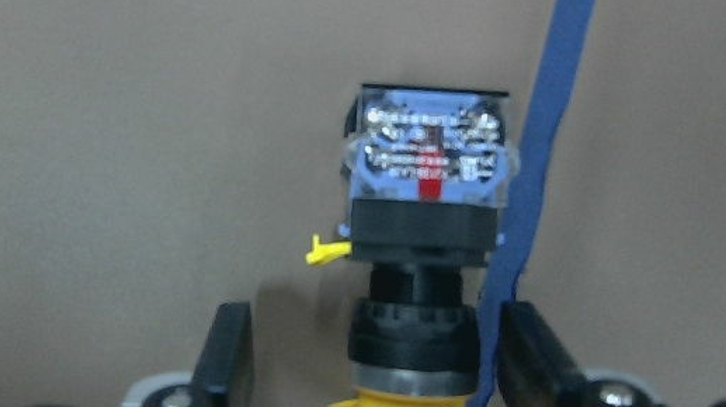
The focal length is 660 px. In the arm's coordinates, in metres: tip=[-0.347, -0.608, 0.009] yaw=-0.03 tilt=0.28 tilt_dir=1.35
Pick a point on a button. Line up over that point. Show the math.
Button: at (427, 197)
Where the gripper would land: (375, 339)
Gap right in the picture ≈ 0.009 m
Gap up in the picture ≈ 0.033 m
Picture right, in the arm's axes = (cos(yaw), sin(yaw)) = (cos(-0.03), sin(-0.03)) = (1.000, -0.030)
Picture up, in the arm's axes = (-sin(yaw), cos(yaw)) = (0.030, 1.000)
Move = gap right × picture right + gap up × picture up = 0.009 × (1.000, -0.030) + 0.033 × (0.030, 1.000) = (0.010, 0.033) m
Target = tip + move = (-0.347, -0.608) + (0.010, 0.033) = (-0.337, -0.575) m
Length of the move = √(0.010² + 0.033²) = 0.034 m
Lined up to begin with (within 0.02 m)? 0.034 ≥ 0.02, so no
